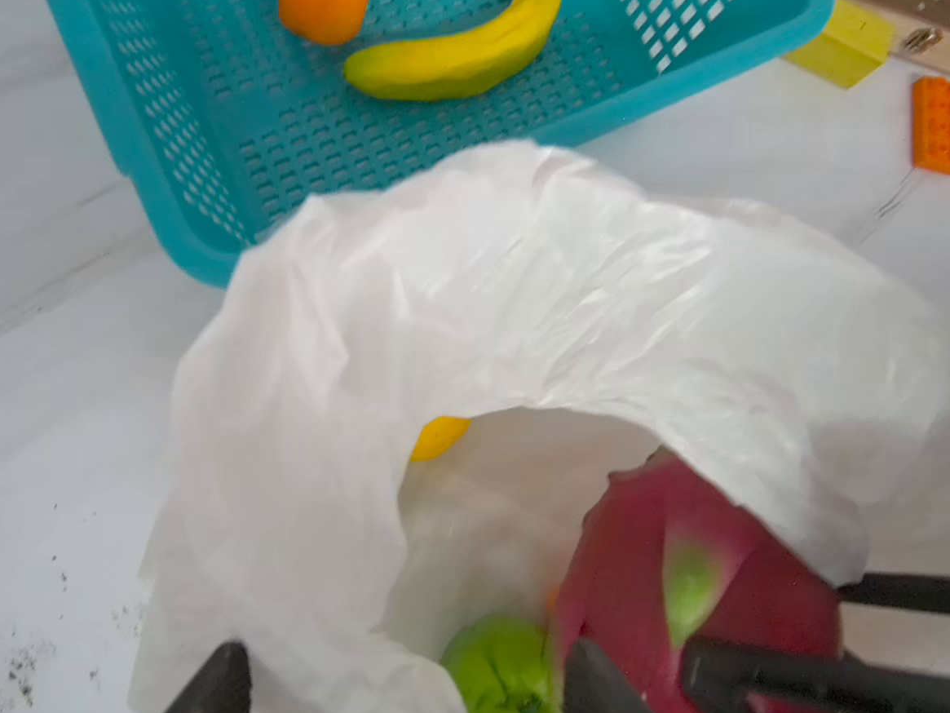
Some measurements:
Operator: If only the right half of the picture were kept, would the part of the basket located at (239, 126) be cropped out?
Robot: yes
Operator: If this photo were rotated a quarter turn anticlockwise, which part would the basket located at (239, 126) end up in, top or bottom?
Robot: bottom
